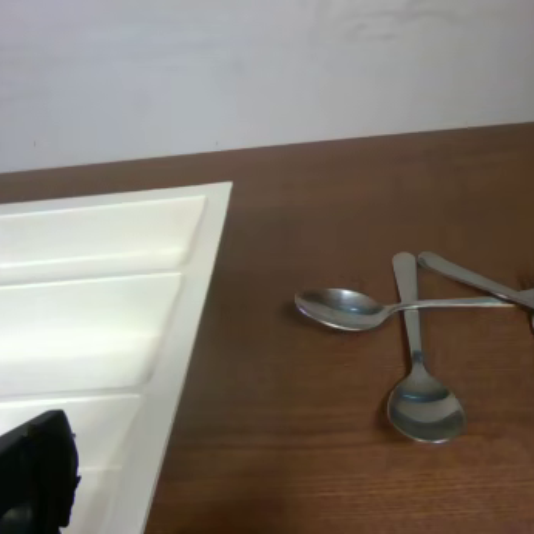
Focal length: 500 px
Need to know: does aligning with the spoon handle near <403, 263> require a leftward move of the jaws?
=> No.
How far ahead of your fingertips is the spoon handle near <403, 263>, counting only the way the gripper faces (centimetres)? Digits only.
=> 28.5
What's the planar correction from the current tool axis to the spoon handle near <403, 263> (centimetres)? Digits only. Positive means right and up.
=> (6.8, -9.9)
